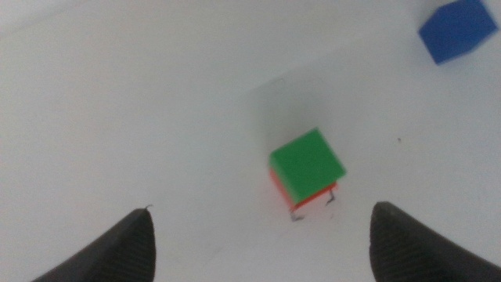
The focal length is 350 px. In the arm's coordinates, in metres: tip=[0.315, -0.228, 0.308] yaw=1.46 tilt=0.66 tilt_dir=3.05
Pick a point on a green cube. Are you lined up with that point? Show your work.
Green cube: pixel (308, 161)
Going straight down, the gripper lands at: (265, 236)
Gap right in the image ≈ 0.041 m
Gap up in the image ≈ 0.060 m
Image right, in the arm's axes = (cos(yaw), sin(yaw)) = (cos(1.46), sin(1.46)) = (0.111, 0.994)
Image up, in the arm's axes = (-sin(yaw), cos(yaw)) = (-0.994, 0.111)
Move = gap right × image right + gap up × image up = 0.041 × (0.111, 0.994) + 0.060 × (-0.994, 0.111) = (-0.055, 0.047) m
New position = tip + move = (0.315, -0.228) + (-0.055, 0.047) = (0.260, -0.181) m
Length of the move = √((-0.055)² + 0.047²) = 0.072 m
Lined up (within 0.02 m)? 0.072 ≥ 0.02, so no
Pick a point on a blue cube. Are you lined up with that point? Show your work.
Blue cube: pixel (459, 29)
Going straight down, the gripper lands at: (265, 236)
Gap right in the image ≈ 0.224 m
Gap up in the image ≈ 0.209 m
Image right, in the arm's axes = (cos(yaw), sin(yaw)) = (cos(1.46), sin(1.46)) = (0.111, 0.994)
Image up, in the arm's axes = (-sin(yaw), cos(yaw)) = (-0.994, 0.111)
Move = gap right × image right + gap up × image up = 0.224 × (0.111, 0.994) + 0.209 × (-0.994, 0.111) = (-0.183, 0.246) m
New position = tip + move = (0.315, -0.228) + (-0.183, 0.246) = (0.132, 0.018) m
Length of the move = √((-0.183)² + 0.246²) = 0.307 m
Lined up (within 0.02 m)? 0.307 ≥ 0.02, so no
